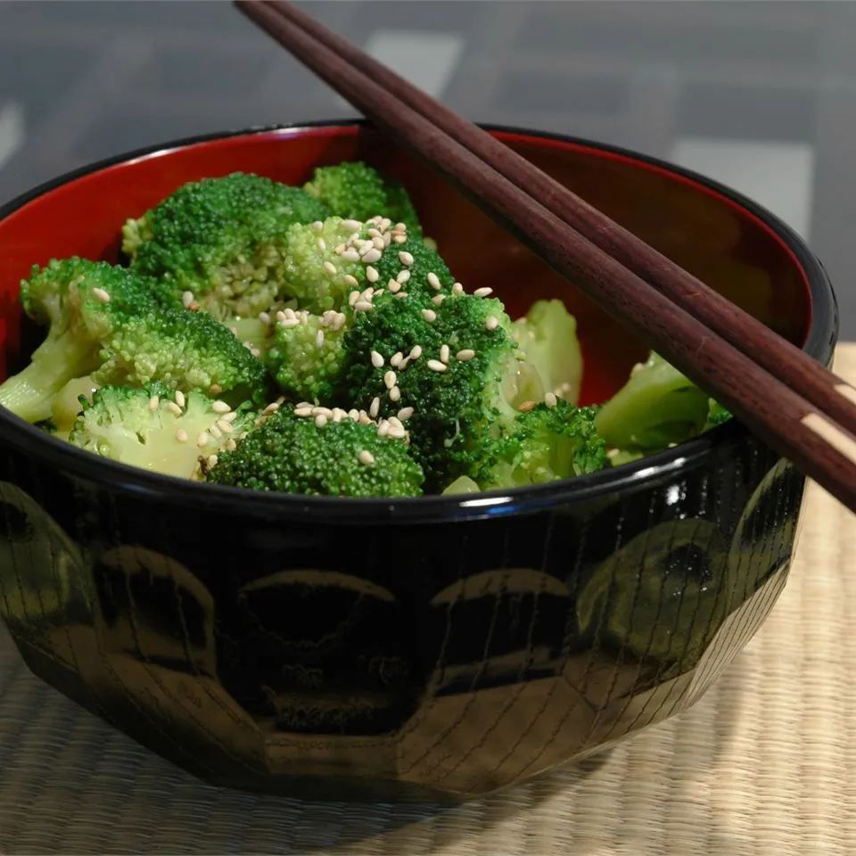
Q1. depth of pixel (496, 192)
Answer in cm. Roughly is fine. Reply in plain English.
A1. 34 cm, roughly.

Q2. Please report the distance between the lens and the green broccoli located at (318, 458). Answer in cm. Roughly is fine. Reply in plain English.
A2. 29 cm.

Q3. How far does the camera sit from pixel (555, 506) in cm? Roughly is fine. Reply in plain English.
A3. Around 26 cm.

Q4. Checking: how far is pixel (292, 638) from my camera right now in cm? Roughly is fine. Reply in plain English.
A4. About 27 cm from the camera.

Q5. For the log: distance between the green broccoli located at (318, 458) and pixel (292, 638) in cm? Roughly is fine. Reply in plain English.
A5. I get 3 cm.

Q6. Say whether pixel (727, 481) is located less than 60 cm from the camera that shot this. (yes/no)
A6. Yes

Q7. What is the distance between pixel (727, 481) and pixel (496, 192), measured point to point in cm? Roughly is fine. Reply in plain English.
A7. Around 9 cm, point to point.

